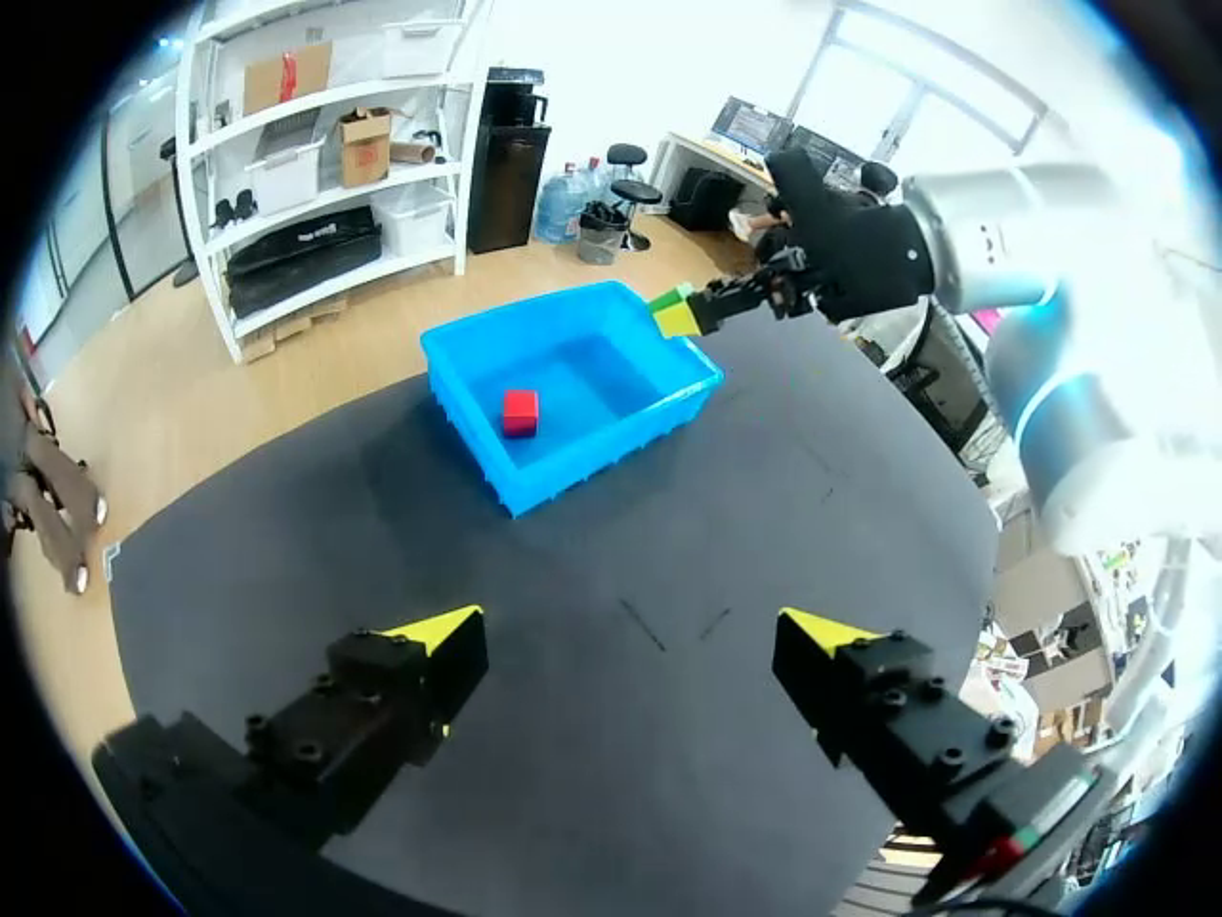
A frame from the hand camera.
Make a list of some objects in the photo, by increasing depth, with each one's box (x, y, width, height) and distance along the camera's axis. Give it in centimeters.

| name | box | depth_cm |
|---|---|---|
| red cube | [502, 390, 36, 47] | 32.5 |
| blue plastic bin | [420, 281, 304, 235] | 41.1 |
| cardboard box | [304, 292, 44, 31] | 120.4 |
| white metal shelf | [233, 241, 223, 97] | 129.9 |
| black cabinet | [468, 124, 84, 130] | 134.9 |
| blue water jug | [535, 162, 49, 81] | 171.5 |
| trash can | [577, 203, 51, 63] | 174.1 |
| computer monitor | [785, 126, 78, 54] | 175.9 |
| blue water jug | [580, 157, 35, 49] | 181.2 |
| black stool | [607, 143, 56, 109] | 183.6 |
| black case | [668, 168, 75, 63] | 231.6 |

